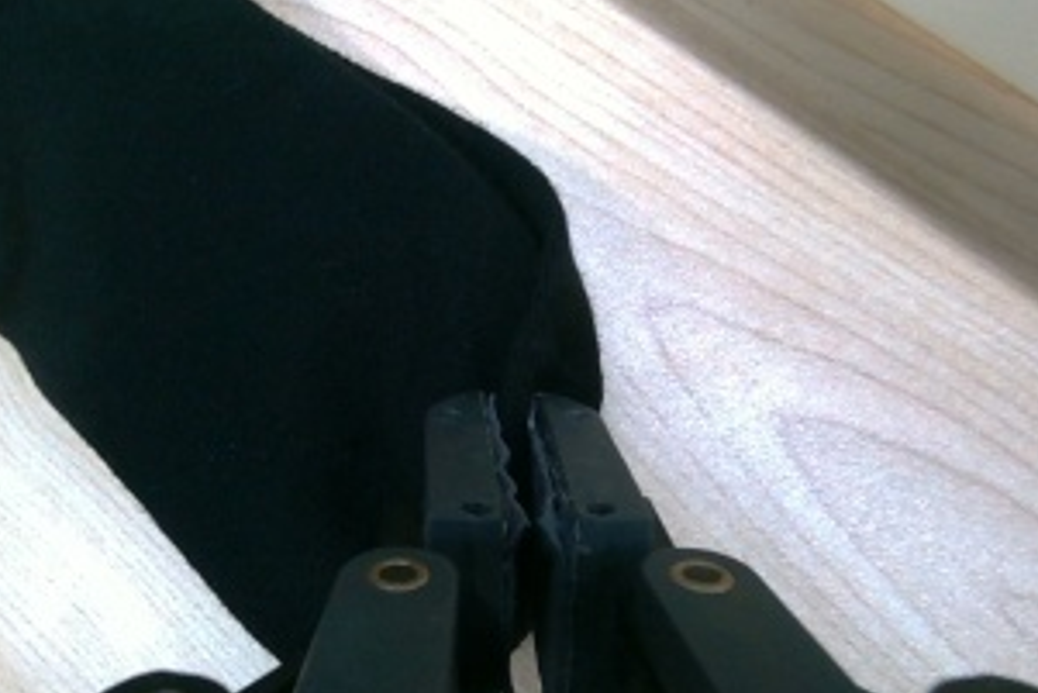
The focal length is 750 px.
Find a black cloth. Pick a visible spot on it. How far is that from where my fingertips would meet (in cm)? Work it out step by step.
Where the fingertips would meet: at (502, 450), depth: about 11.2 cm
Black cloth: at (260, 256), depth: about 12.3 cm
Forward = object depth - fingertip depth = 12.3 - 11.2 = 1.1 cm
Right of the fingertips: about -3.9 cm
Down from the fingertips: about -3.1 cm
Distance = sqrt(forward^2 + right^2 + down^2) = sqrt(1.1^2 + (-3.9)^2 + (-3.1)^2) = 5.1 cm
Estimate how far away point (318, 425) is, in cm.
11.5
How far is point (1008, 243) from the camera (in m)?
0.116
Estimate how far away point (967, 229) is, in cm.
11.8
